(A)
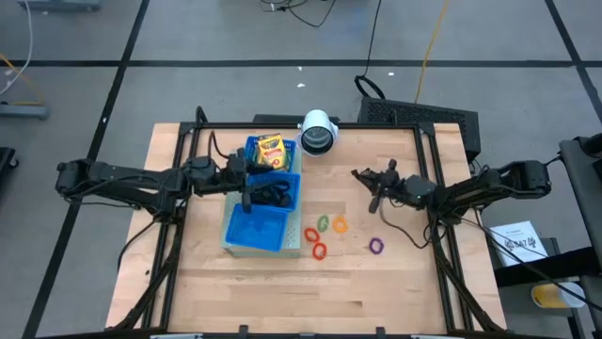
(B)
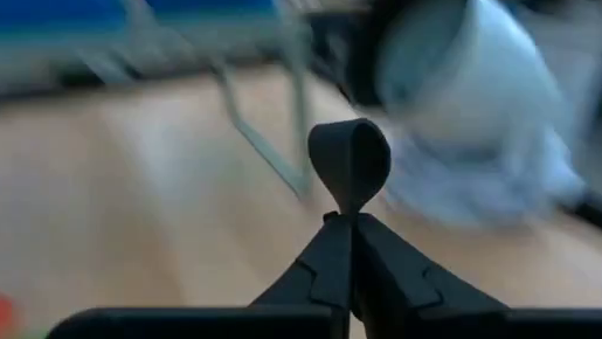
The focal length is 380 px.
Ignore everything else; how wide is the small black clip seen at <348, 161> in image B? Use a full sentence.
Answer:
A grasp on the small black clip seen at <348, 161> in image B requires a jaw opening of about 23 millimeters.
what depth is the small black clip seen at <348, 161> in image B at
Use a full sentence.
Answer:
Measured from the camera, the small black clip seen at <348, 161> in image B is 109 millimeters away.
